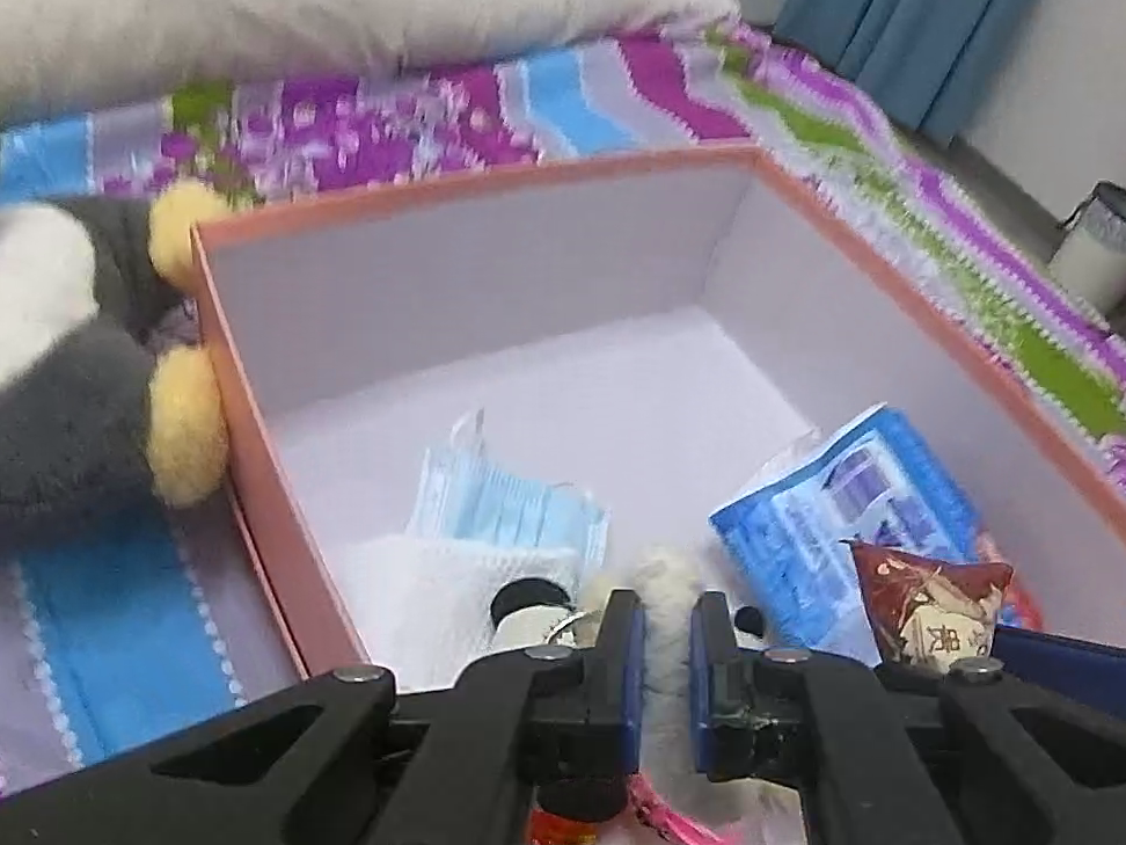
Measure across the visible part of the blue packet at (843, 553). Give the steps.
Real size ≈ 10.4 cm
Opposite edges: (759, 609), (955, 481)
Size in pixels = √((955 − 759)² + (609 − 481)²) = 234 px
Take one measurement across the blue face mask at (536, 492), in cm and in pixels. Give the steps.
Real size ≈ 8.4 cm
Opposite edges: (422, 469), (603, 507)
Size in pixels = √((603 − 422)² + (507 − 469)²) = 185 px
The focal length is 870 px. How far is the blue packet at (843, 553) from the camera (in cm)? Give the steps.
Depth = focal length × real size / size in pixels = 870 × 10.4 / 234 = 38.7 cm
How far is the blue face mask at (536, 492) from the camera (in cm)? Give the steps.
Depth = focal length × real size / size in pixels = 870 × 8.4 / 185 = 39.5 cm
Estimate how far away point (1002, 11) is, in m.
1.941
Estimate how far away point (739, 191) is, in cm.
48.2
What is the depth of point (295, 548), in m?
0.241
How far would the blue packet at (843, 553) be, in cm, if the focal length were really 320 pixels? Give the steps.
Depth = focal length × real size / size in pixels = 320 × 10.4 / 234 = 14.2 cm
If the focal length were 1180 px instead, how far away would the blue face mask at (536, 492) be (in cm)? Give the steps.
Depth = focal length × real size / size in pixels = 1180 × 8.4 / 185 = 53.6 cm
